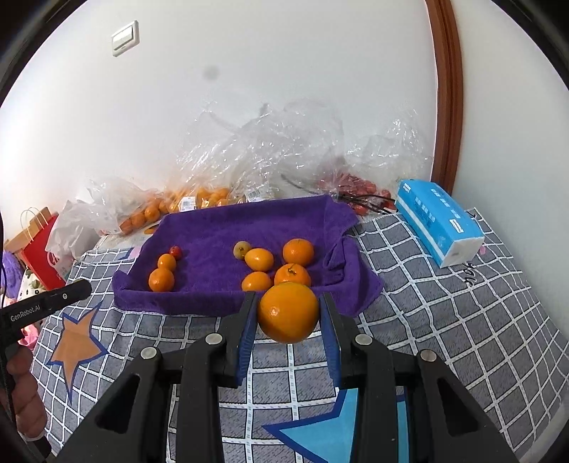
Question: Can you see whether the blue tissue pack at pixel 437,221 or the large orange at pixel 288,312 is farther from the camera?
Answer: The blue tissue pack

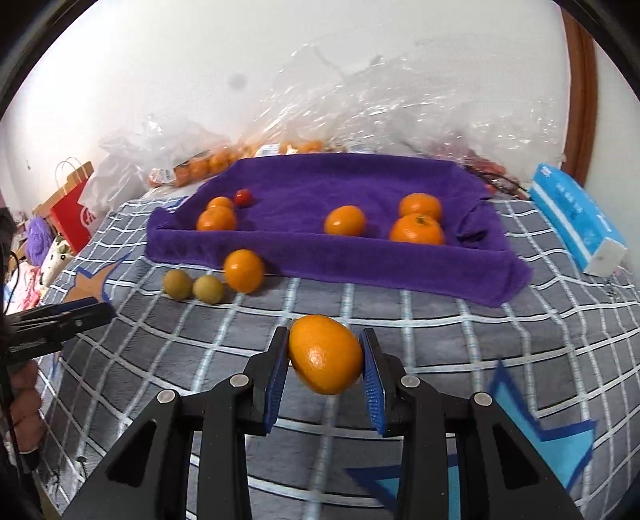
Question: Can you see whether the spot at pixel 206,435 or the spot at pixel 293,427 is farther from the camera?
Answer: The spot at pixel 293,427

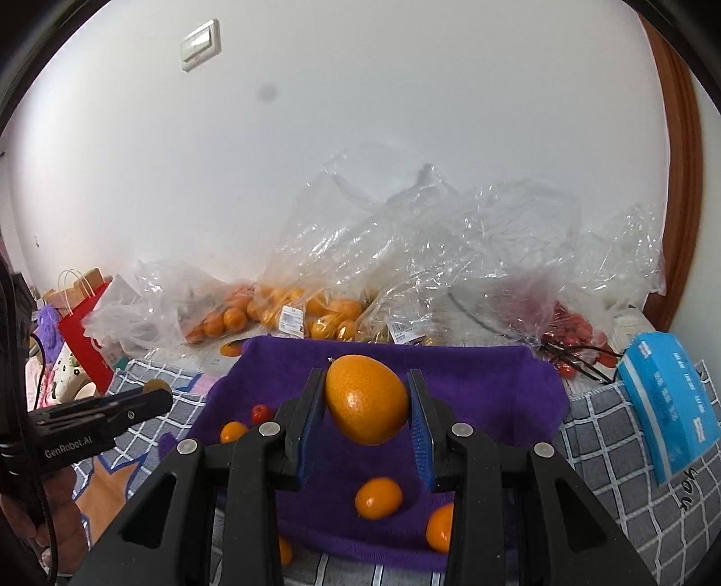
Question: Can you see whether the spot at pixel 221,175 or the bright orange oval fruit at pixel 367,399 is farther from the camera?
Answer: The spot at pixel 221,175

